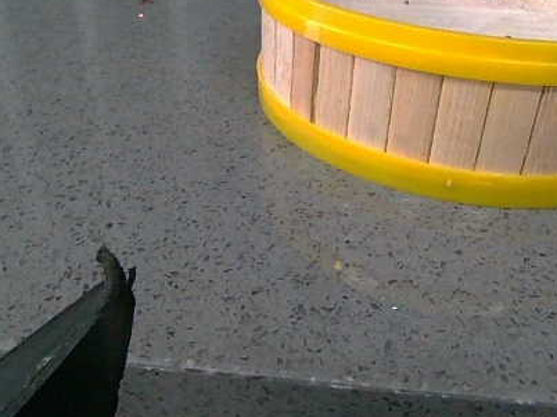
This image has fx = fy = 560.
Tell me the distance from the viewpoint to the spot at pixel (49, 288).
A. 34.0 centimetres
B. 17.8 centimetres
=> B
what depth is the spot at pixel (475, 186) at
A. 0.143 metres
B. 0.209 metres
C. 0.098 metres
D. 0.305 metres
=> B
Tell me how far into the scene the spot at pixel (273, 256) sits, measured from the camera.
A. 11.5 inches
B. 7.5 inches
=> B
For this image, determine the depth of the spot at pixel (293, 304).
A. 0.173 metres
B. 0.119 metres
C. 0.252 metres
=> A
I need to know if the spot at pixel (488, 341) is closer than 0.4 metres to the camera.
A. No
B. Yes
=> B
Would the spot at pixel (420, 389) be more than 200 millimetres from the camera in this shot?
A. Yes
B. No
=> B
